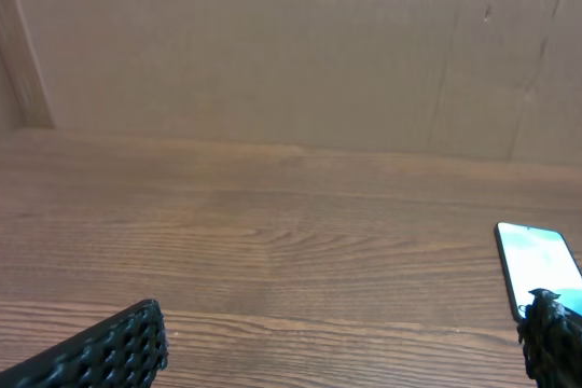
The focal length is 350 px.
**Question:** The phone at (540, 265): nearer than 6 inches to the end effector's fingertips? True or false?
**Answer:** false

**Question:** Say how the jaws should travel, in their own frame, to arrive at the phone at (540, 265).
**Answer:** right 8.4 inches, down 6.0 inches, forward 8.7 inches

